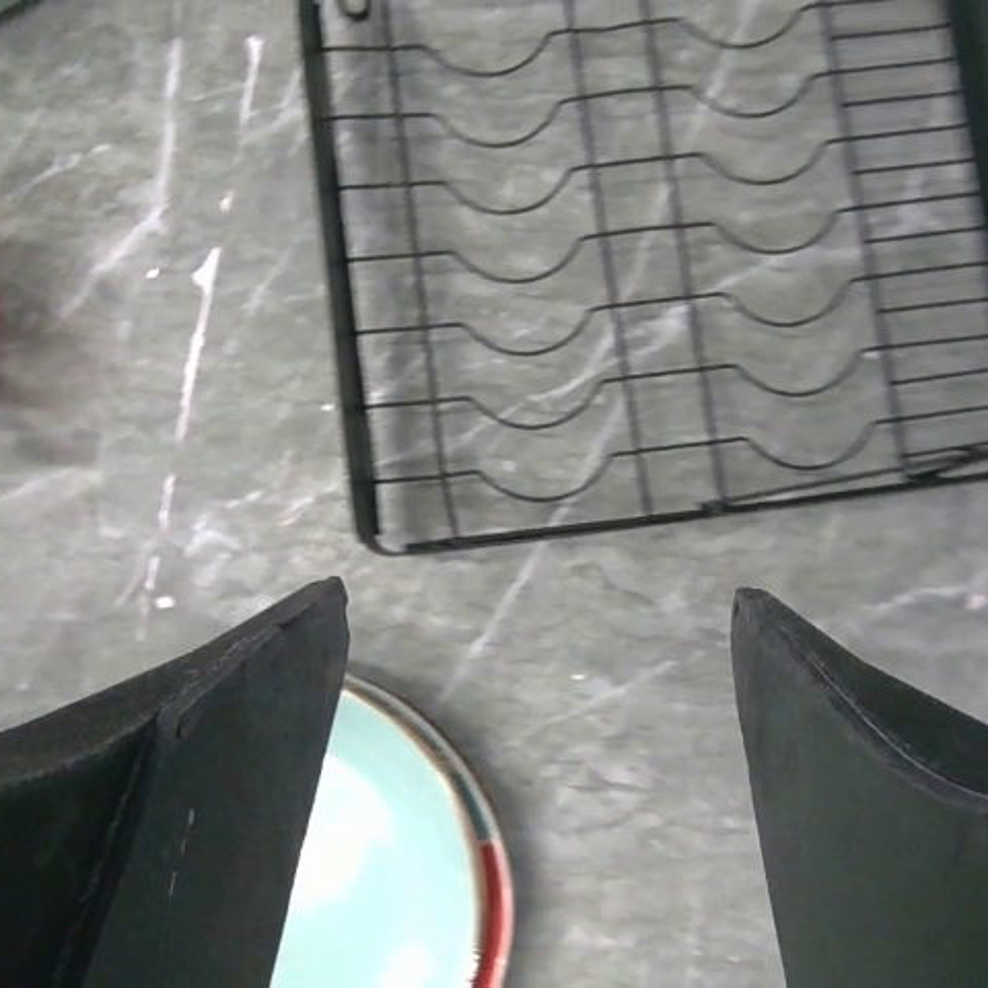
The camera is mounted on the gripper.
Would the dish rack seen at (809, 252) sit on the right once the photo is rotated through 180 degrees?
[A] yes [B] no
[B]
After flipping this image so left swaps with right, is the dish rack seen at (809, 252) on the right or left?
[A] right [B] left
[B]
